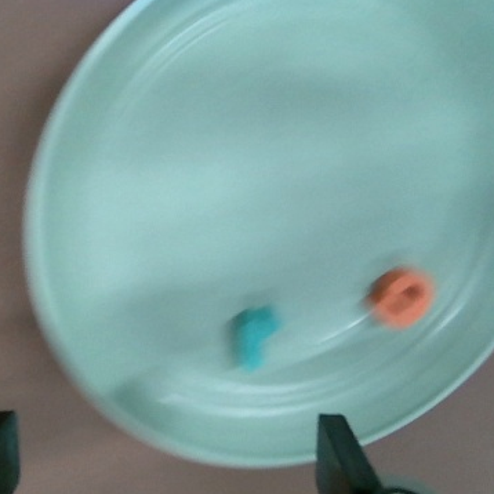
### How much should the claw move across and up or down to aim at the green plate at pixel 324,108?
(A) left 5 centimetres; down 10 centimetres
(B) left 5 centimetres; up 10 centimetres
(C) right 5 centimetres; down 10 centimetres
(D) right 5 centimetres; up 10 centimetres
D

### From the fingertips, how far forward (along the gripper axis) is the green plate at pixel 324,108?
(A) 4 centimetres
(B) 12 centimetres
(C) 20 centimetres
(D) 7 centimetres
A

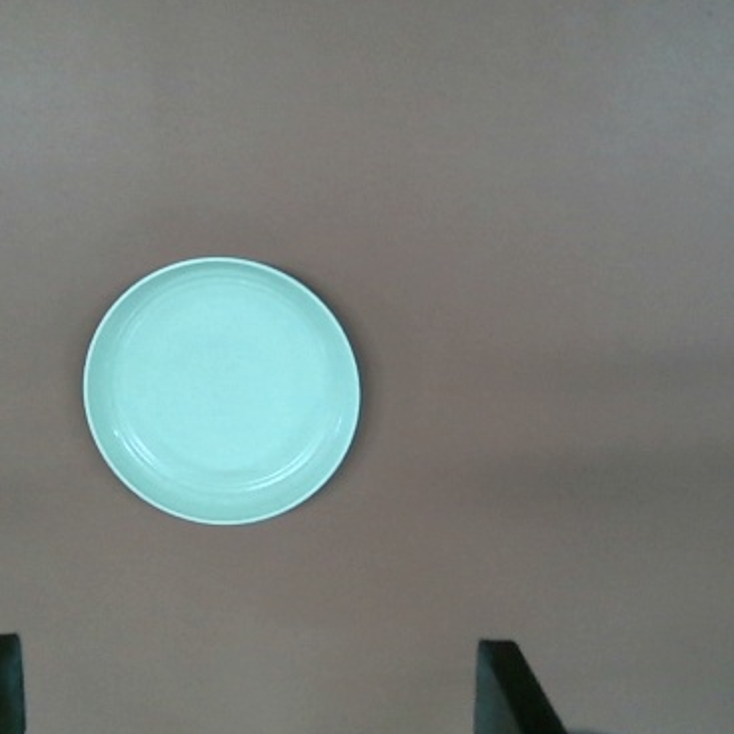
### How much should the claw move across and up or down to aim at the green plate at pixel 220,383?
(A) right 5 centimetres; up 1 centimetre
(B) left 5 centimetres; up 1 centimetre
B

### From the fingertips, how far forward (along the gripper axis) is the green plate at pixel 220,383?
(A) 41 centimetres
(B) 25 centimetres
A

